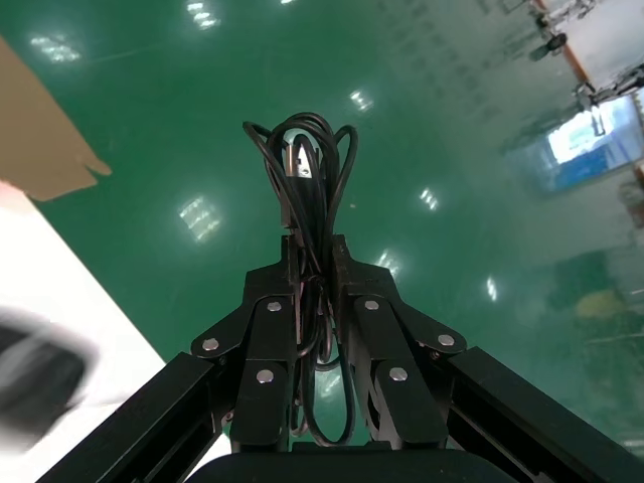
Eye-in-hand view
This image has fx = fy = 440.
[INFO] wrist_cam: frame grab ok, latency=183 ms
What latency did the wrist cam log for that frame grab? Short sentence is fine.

The wrist cam logged a latency of 183 ms.

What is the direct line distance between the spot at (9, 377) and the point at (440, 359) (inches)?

16.2 inches

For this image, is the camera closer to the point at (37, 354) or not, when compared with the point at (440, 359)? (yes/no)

no

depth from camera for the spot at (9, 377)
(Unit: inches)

14.3 inches

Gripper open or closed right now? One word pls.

Closed

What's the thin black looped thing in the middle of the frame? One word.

Cable

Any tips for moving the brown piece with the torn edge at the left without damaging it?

Hold it gently by an intact edge and keep away from the torn part so it doesn't rip further.

